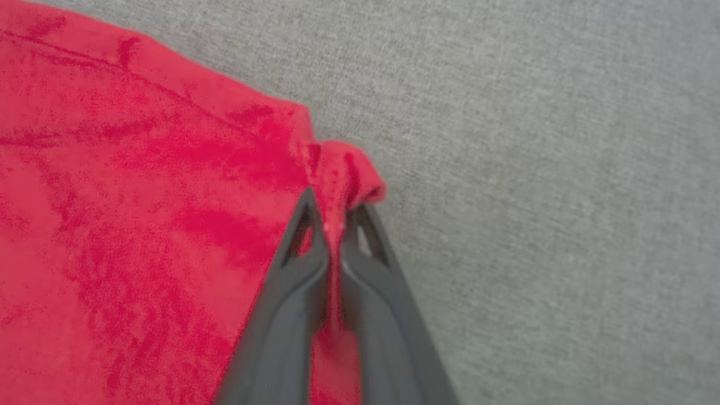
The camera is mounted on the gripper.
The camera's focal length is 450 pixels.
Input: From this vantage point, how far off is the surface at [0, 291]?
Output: approximately 5.3 inches
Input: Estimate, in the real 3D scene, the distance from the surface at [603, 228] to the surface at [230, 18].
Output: approximately 6.0 inches
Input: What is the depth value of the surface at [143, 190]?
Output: approximately 5.6 inches
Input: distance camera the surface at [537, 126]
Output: approximately 6.4 inches
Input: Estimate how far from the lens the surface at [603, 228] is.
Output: approximately 6.2 inches
